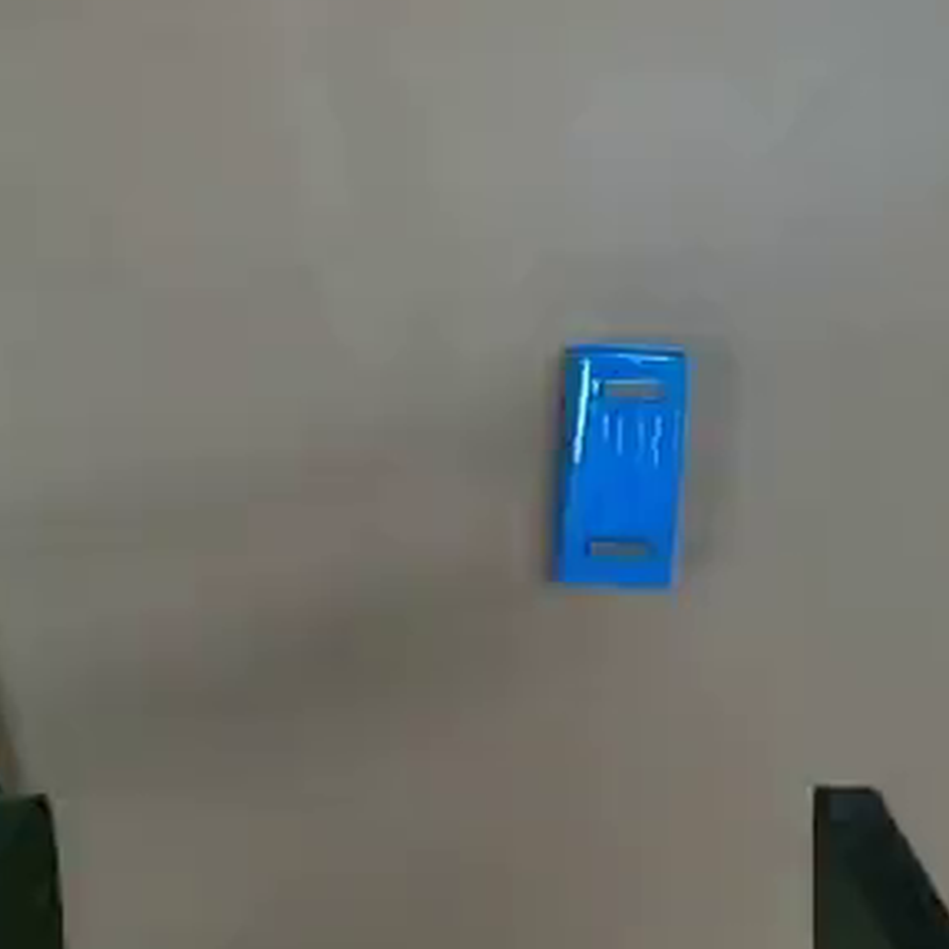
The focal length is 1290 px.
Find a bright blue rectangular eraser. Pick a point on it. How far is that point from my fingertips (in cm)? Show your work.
Where the fingertips would meet: pixel (446, 798), depth ≈ 15.6 cm
Bright blue rectangular eraser: pixel (626, 391), depth ≈ 56.3 cm
Ahead = object depth - fingertip depth = 56.3 - 15.6 = 40.7 cm
Right of the fingertips ≈ 5.7 cm
Down from the fingertips ≈ -3.6 cm
Total distance = √(ahead² + right² + down²) = √(40.7² + 5.7² + (-3.6)²) = 41.3 cm
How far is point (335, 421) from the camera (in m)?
0.605
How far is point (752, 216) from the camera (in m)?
0.595
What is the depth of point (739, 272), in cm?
59.7
